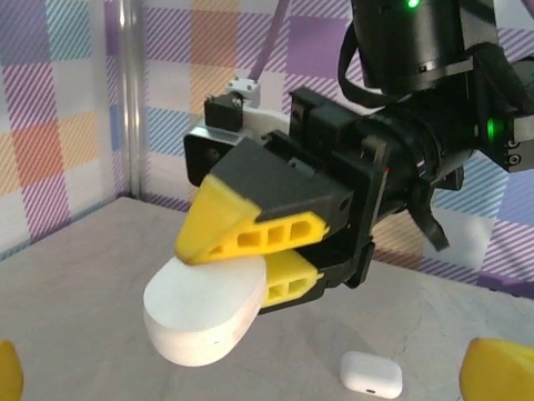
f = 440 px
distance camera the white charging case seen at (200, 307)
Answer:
About 0.164 m.
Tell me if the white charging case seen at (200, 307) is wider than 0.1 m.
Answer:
No.
